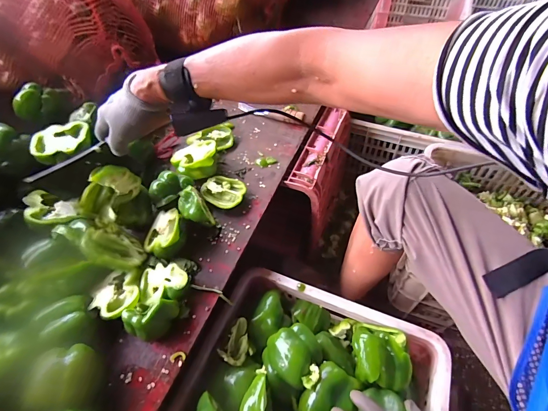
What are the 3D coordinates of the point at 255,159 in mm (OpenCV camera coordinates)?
(-40, -97, 661)

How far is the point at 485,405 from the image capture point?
2.225ft

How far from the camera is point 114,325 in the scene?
0.475 meters

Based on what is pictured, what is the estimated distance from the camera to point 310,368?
18.30 inches

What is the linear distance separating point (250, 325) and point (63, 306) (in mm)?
278

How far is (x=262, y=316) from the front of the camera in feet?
1.736

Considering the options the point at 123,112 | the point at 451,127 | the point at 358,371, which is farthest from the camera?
the point at 358,371

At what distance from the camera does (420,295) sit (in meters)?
0.630

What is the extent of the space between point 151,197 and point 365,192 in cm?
38.6

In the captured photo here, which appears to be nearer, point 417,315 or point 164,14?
point 417,315

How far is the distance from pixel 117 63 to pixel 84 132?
9.42 inches

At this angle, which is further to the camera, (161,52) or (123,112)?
(161,52)

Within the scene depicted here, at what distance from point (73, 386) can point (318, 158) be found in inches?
21.64

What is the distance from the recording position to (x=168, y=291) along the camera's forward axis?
474 mm

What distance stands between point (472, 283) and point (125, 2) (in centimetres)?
92.5

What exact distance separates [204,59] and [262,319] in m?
0.402

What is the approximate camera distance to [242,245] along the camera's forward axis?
554 mm

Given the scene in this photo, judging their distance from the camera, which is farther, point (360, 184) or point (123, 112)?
point (360, 184)

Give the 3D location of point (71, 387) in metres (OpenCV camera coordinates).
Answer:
(-0.238, 0.213, 0.368)

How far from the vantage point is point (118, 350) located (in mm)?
466

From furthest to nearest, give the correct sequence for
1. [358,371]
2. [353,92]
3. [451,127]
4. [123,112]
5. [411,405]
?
[358,371]
[411,405]
[123,112]
[353,92]
[451,127]

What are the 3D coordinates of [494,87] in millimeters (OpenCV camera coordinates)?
(130, -70, 186)

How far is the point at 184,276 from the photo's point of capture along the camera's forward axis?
48.2 cm
